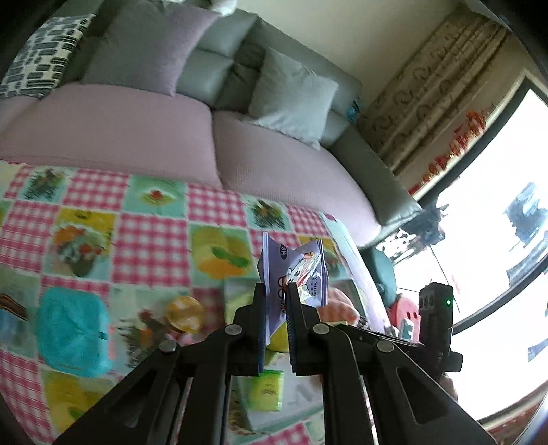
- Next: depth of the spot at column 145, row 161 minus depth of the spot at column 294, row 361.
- ~30.4 cm
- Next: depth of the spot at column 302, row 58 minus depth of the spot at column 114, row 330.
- ~58.1 cm
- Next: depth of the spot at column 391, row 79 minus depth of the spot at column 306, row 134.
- ~27.3 cm
